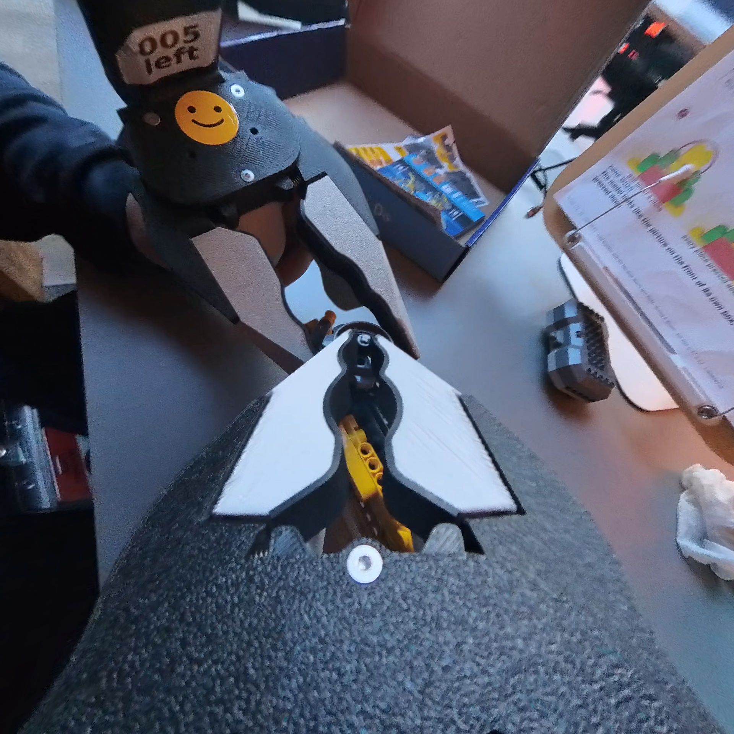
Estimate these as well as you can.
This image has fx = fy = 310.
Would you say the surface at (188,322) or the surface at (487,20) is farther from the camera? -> the surface at (487,20)
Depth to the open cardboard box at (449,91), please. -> 16.0 in
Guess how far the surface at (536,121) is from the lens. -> 15.1 in
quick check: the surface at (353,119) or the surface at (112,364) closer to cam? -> the surface at (112,364)
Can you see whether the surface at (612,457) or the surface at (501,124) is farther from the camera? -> the surface at (501,124)
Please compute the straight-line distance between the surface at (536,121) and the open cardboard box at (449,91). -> 4.7 in
